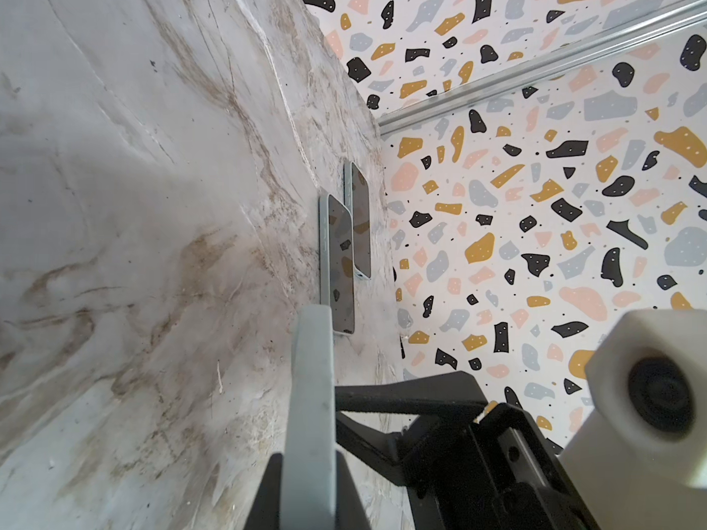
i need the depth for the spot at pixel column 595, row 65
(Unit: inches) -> 26.4 in
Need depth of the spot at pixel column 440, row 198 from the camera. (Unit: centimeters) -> 73.6 cm
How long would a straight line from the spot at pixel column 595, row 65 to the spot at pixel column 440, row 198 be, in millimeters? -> 310 mm
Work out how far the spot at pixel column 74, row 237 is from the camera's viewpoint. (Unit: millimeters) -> 133 mm
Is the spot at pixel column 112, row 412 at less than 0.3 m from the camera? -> Yes
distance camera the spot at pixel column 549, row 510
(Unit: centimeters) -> 12.3 cm
